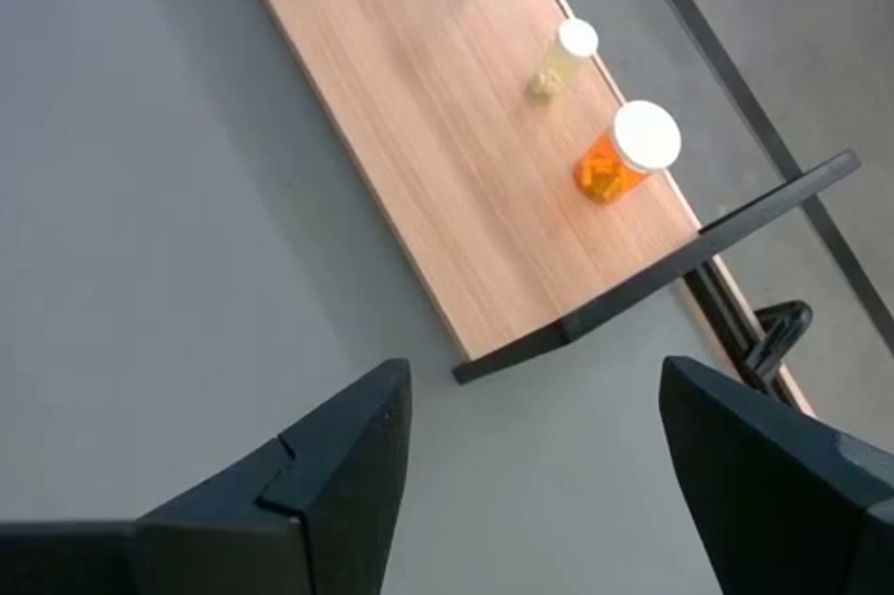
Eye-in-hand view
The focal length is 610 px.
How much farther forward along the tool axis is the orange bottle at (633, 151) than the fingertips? In the gripper's forward direction, the gap from the tips to the orange bottle at (633, 151) measures 0.270 m.
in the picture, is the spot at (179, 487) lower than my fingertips Yes.
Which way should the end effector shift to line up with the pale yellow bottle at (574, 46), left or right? With the gripper as reference, the pale yellow bottle at (574, 46) sits to the right.
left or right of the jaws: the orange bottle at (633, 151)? Aligning the TCP with the orange bottle at (633, 151) requires a shift to the right.
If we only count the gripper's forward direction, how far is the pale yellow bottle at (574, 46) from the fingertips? The forward distance from the fingertips along the gripper's axis to the pale yellow bottle at (574, 46) is 0.306 m.
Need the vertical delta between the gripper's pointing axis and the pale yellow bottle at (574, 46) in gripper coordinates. In the eye-in-hand camera, the up/down gap between the gripper's aim and the pale yellow bottle at (574, 46) is 0.063 m up.
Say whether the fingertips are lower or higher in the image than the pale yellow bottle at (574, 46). In the image, the fingertips appear lower than the pale yellow bottle at (574, 46).
